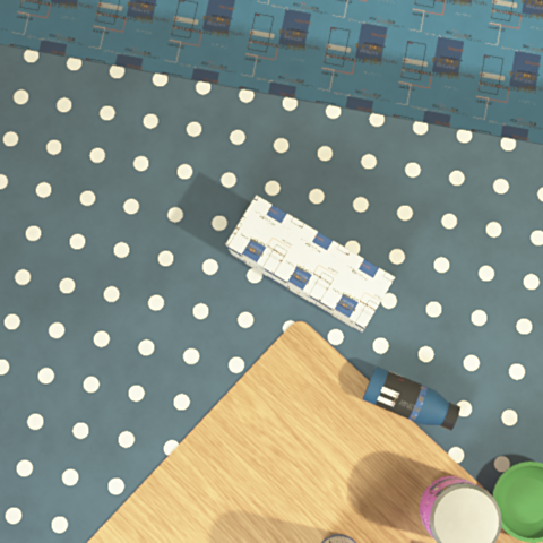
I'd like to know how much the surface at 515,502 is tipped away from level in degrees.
0°
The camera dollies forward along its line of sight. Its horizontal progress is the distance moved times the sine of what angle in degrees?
9°
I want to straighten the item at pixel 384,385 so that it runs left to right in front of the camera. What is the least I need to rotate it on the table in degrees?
23°
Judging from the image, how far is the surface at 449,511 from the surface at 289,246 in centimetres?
33 cm
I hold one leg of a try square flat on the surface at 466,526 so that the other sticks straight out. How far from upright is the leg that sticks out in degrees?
0°
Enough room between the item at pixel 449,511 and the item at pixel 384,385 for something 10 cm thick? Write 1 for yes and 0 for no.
0
